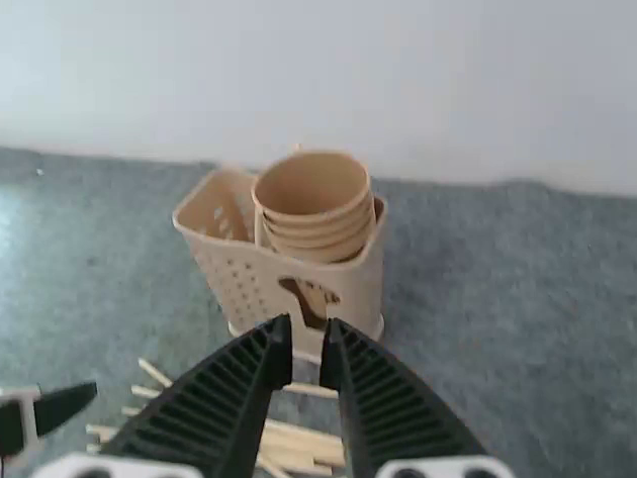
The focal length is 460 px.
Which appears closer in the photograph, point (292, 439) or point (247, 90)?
point (292, 439)

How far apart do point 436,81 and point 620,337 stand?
1.053ft

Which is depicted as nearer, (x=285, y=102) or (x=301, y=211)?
(x=301, y=211)

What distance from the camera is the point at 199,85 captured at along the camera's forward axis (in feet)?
1.994

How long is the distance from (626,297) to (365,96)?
1.139 feet

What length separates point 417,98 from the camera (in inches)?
21.60

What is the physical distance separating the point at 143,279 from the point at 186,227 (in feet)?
0.639

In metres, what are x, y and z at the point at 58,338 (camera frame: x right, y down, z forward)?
(-0.265, 0.101, 0.468)

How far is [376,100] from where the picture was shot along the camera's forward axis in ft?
1.849

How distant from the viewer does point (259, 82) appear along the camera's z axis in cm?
58.3

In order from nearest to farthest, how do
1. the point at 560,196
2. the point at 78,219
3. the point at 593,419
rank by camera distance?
the point at 593,419 < the point at 560,196 < the point at 78,219

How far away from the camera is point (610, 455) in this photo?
326 millimetres

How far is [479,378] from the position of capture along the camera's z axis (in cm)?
37.5

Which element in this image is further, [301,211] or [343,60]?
[343,60]

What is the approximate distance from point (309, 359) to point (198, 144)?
0.412 m

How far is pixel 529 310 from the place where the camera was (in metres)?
0.409

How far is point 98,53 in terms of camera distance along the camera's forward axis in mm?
607

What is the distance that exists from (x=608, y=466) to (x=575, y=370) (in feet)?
0.236

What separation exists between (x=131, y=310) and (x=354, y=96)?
356 mm

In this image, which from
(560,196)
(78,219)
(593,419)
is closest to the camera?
(593,419)

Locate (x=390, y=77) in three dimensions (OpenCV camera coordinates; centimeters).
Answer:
(8.4, -18.9, 53.7)

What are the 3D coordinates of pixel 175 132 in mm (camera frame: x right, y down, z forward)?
(-212, -158, 680)

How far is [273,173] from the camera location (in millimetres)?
336
